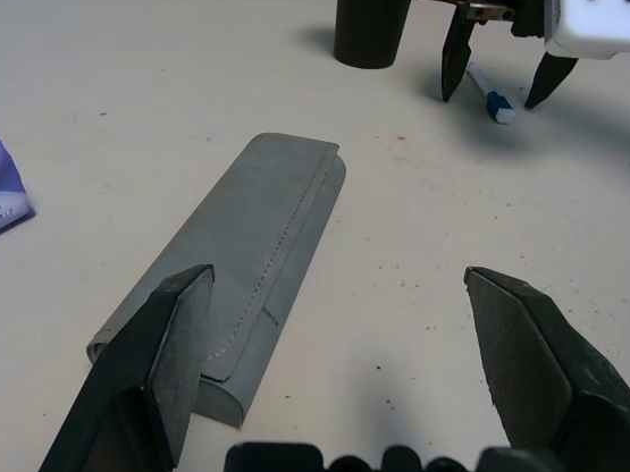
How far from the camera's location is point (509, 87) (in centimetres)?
41.2

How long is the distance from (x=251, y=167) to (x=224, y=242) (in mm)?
55

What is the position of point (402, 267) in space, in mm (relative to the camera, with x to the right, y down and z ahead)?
(43, 15, 222)

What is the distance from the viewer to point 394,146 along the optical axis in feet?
1.014

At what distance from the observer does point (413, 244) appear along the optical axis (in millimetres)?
235

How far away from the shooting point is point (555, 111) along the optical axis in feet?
1.257

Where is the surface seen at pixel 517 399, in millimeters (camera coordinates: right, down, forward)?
(41, 33, 92)

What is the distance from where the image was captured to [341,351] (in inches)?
7.18

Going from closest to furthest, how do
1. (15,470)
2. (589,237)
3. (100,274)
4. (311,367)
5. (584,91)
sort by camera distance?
(15,470) < (311,367) < (100,274) < (589,237) < (584,91)

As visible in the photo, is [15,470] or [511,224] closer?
[15,470]

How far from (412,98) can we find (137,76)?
223 millimetres

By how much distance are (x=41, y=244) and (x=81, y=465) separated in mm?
178

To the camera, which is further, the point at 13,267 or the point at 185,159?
the point at 185,159

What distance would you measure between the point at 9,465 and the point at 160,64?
1.061ft

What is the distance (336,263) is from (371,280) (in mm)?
19

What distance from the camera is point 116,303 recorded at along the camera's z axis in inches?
7.21

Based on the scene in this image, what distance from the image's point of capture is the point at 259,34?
0.450 m

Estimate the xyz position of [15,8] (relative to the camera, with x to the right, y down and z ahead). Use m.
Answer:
(-0.302, -0.230, 0.436)

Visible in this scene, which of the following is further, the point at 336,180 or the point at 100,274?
the point at 336,180

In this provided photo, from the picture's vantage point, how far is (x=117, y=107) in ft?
1.016

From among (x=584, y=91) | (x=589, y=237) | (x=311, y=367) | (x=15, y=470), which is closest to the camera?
(x=15, y=470)

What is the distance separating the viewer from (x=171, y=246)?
0.591 feet

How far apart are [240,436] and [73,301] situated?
93 mm
